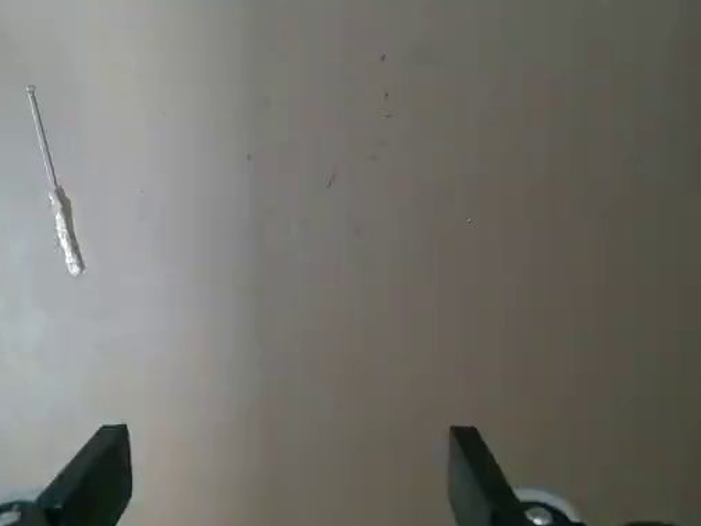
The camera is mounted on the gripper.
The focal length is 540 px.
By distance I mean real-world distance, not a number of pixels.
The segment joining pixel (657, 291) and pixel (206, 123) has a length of 19 in.
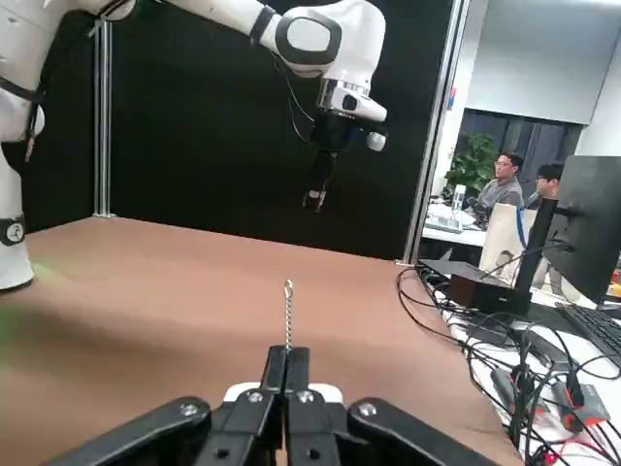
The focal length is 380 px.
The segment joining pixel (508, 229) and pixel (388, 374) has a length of 39 in.
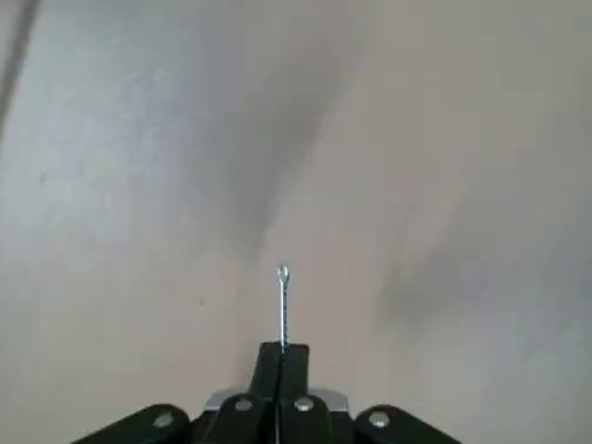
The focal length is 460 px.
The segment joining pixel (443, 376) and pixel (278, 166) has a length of 5 in.
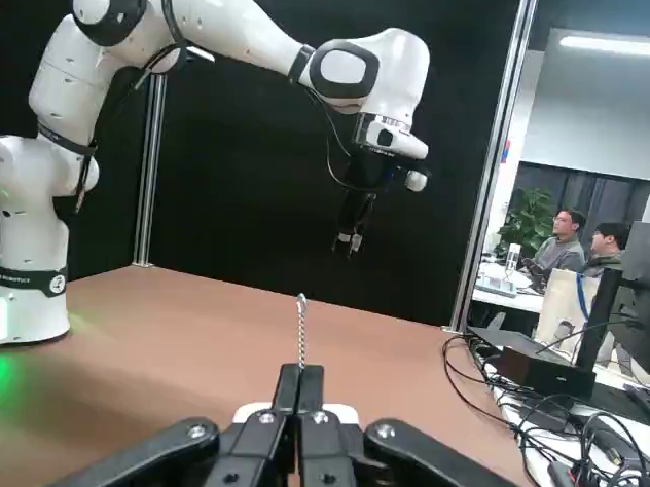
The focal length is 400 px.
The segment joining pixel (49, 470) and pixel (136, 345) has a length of 15 in.
